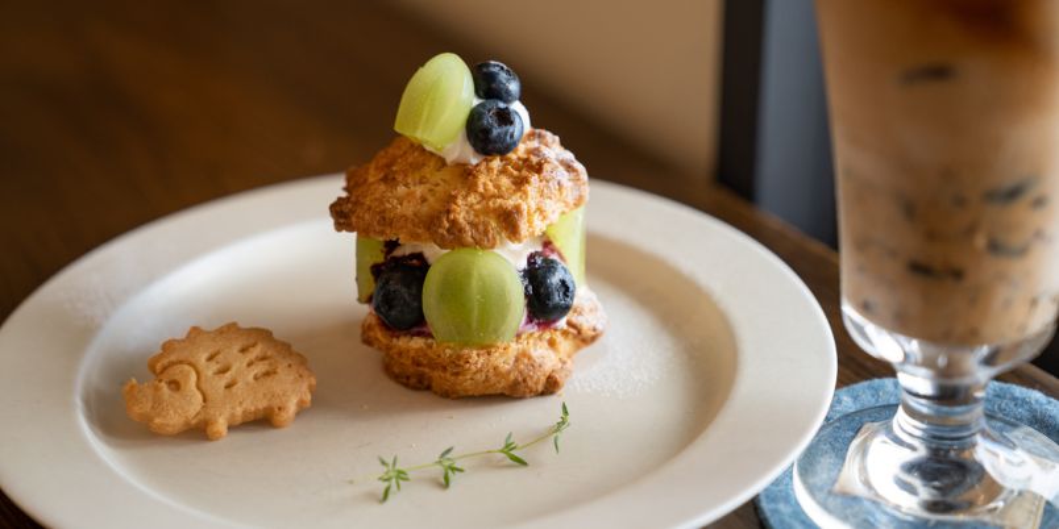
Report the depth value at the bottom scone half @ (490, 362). ~0.509 m
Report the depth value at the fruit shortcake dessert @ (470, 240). ~0.495 m
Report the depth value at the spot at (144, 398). ~0.499 m
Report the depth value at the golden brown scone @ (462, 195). ~0.499 m
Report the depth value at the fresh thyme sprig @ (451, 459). ~0.482 m
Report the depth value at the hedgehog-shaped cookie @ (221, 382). ~0.505 m
